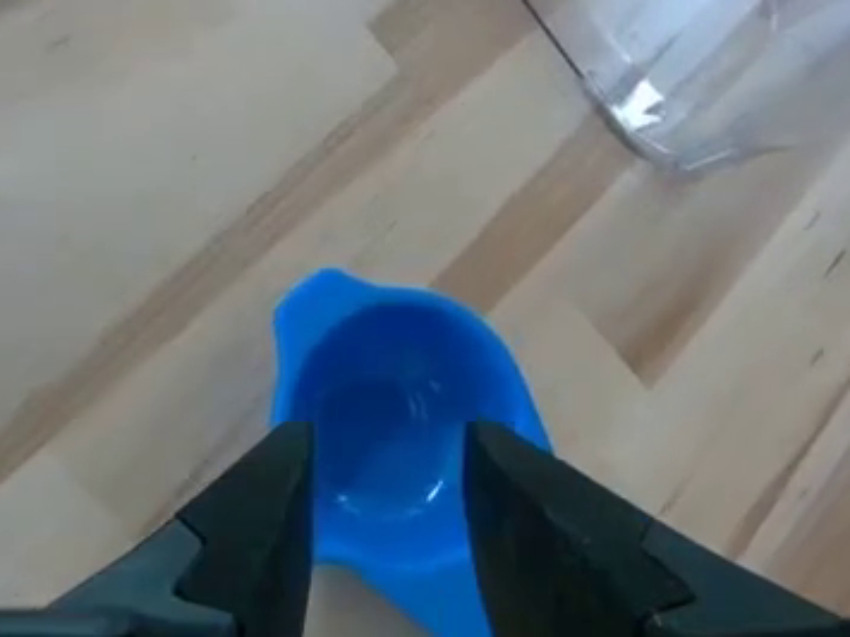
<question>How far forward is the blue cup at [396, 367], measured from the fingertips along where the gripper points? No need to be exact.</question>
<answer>about 4 cm</answer>
